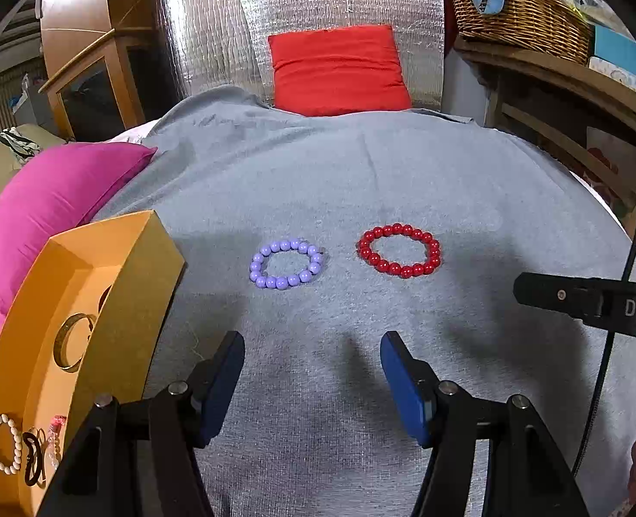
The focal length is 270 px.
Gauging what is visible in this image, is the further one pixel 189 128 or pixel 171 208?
pixel 189 128

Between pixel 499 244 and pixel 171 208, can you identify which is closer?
pixel 499 244

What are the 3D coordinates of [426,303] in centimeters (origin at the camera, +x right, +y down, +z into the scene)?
(7.6, 3.1, 17.4)

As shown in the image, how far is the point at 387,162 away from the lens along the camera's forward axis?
13.17 inches

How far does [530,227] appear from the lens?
0.734 feet

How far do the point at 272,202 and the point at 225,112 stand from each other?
361 millimetres

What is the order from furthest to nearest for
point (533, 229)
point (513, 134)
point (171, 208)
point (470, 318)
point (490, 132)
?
1. point (513, 134)
2. point (490, 132)
3. point (171, 208)
4. point (533, 229)
5. point (470, 318)

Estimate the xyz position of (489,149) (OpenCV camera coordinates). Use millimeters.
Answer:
(313, -201, 379)

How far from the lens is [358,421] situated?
125 millimetres

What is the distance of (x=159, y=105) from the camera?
0.733 metres

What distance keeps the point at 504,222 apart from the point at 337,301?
0.668 feet

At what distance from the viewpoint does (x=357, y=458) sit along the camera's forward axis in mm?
110

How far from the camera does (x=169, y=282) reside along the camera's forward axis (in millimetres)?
196

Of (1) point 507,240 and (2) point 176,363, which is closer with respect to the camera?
(2) point 176,363

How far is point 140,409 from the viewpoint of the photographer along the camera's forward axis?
2.41 inches

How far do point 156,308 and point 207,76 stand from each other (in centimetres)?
95.7

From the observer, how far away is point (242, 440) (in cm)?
12.2

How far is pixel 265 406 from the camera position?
0.448ft

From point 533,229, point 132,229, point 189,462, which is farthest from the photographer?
point 533,229

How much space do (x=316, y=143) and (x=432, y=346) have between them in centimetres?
36.3

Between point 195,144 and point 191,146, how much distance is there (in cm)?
1.0

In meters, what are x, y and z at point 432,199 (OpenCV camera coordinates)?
(0.124, -0.064, 0.262)

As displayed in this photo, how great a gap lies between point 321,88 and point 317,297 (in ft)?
2.207
